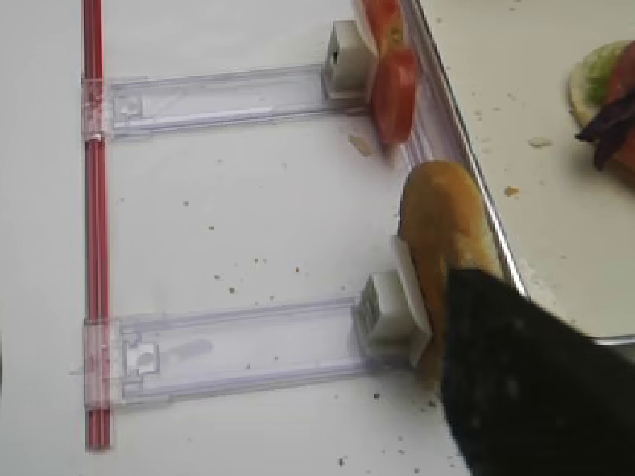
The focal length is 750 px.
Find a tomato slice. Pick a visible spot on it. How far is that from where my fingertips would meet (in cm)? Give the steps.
Where the fingertips would meet: at (221, 323), depth ≈ 12.1 cm
Tomato slice: at (394, 83), depth ≈ 35.0 cm
Forward = object depth − fingertip depth = 35.0 − 12.1 = 22.9 cm
Right of the fingertips ≈ 8.3 cm
Down from the fingertips ≈ -6.0 cm
Total distance = √(forward² + right² + down²) = √(22.9² + 8.3² + (-6.0)²) = 25.1 cm
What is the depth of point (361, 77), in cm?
38.3
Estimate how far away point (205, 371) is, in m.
0.326
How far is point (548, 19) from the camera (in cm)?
43.3
